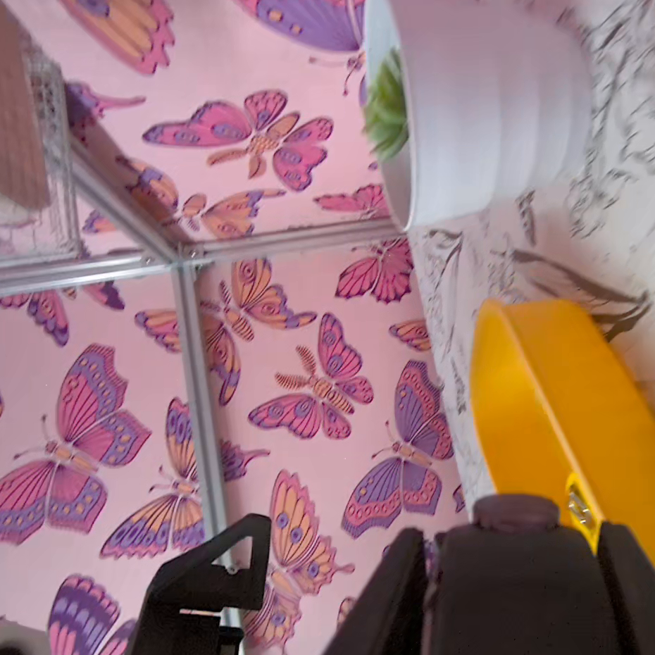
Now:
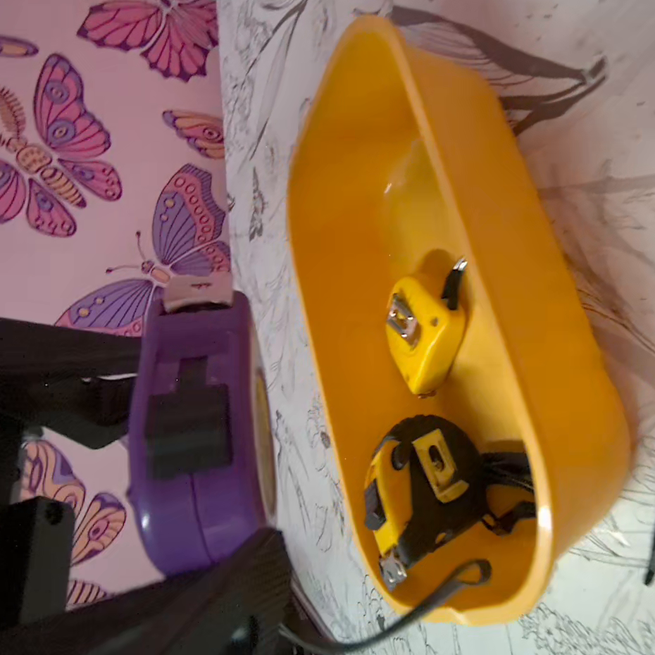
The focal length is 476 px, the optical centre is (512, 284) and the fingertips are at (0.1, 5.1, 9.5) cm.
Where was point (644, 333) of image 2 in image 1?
out of view
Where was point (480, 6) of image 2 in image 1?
[564, 251]
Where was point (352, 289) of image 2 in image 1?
[528, 471]
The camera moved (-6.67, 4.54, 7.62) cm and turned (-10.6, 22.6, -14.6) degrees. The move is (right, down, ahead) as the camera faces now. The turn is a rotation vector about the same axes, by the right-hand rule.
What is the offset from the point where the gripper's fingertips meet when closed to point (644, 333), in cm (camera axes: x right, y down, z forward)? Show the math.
Match in image 1: out of view, so can't triangulate
Depth ≈ 19.1 cm
Right of the camera ≈ 5.3 cm
Down from the camera ≈ 1.8 cm
Offset = (right, down, depth) - fingertips = (5.3, 1.8, 19.1) - (0.1, 5.1, 9.5) = (5.2, -3.3, 9.6) cm
If I closed now, would that point be between the fingertips? no
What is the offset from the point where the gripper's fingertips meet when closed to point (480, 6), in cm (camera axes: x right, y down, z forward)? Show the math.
Match in image 1: (564, 251)
Lens distortion: small, but non-square pixels can throw off triangulation
Depth ≈ 25.2 cm
Right of the camera ≈ -1.7 cm
Down from the camera ≈ -13.7 cm
Offset = (right, down, depth) - fingertips = (-1.7, -13.7, 25.2) - (0.1, 5.1, 9.5) = (-1.8, -18.8, 15.7) cm
If I closed now, would that point be between the fingertips? no
